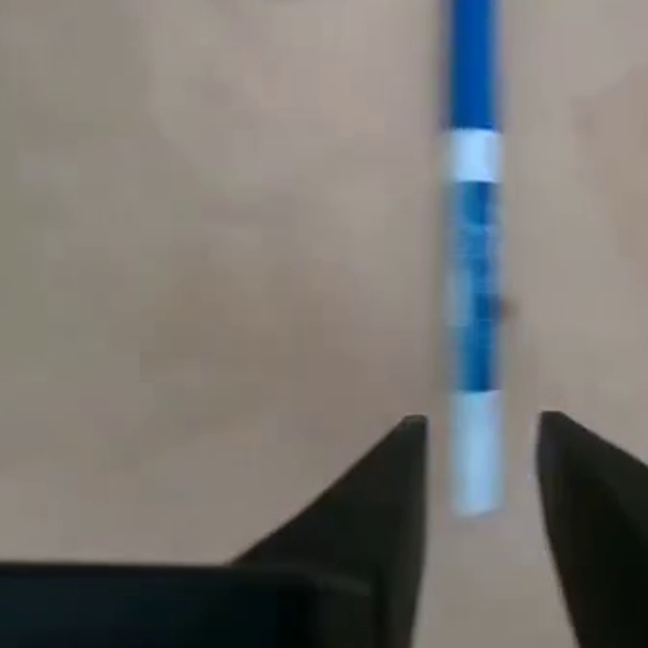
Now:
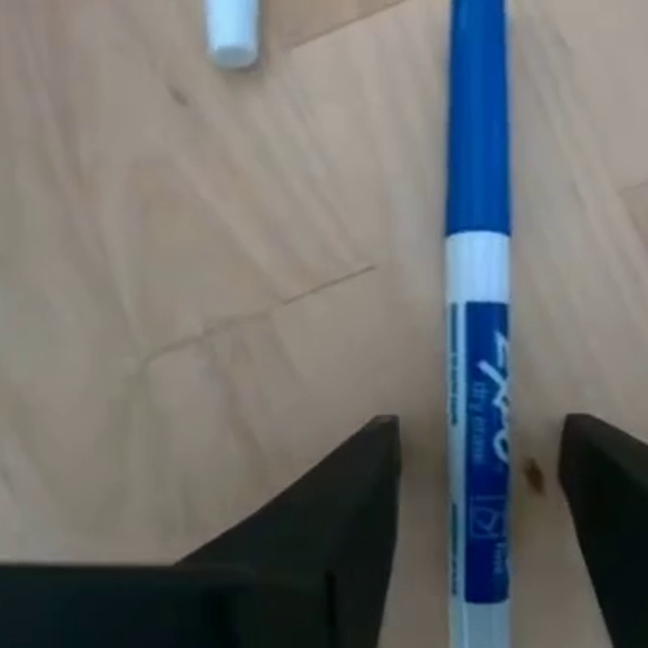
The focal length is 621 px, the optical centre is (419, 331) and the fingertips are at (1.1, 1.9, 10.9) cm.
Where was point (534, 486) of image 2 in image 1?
[516, 313]
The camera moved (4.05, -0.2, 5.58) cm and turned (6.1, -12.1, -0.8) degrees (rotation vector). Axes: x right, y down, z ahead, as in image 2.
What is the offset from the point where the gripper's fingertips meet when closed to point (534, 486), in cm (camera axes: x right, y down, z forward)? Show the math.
In image 1: (516, 313)
Lens distortion: small
Without the rotation = (516, 313) rotated by (-6.1, 12.1, 0.8) degrees = (657, 383)
Parallax in x = 657 - 534 = 123 px
Pixels from centre = 657 - 419 = 238 px
Depth = (focal length * move right - pixels from centre * move ahead) / parallax = (621 * 4.05 - 238 * 5.58) / 123 = (2515.05 - 1328.04) / 123 = 1187.01 / 123 = 9.7 cm
Right of the camera = (x - centre x) * depth / focal length = (534 - 419) * 9.7 / 621 = 1.8 cm
Down from the camera = (y - centre y) * depth / focal length = (486 - 331) * 9.7 / 621 = 2.4 cm
From the fingertips = (right, down, depth) - fingertips = (1.8, 2.4, 9.7) - (1.1, 1.9, 10.9) = (0.7, 0.5, -1.2) cm
Would closing now pinch that exact spot? yes
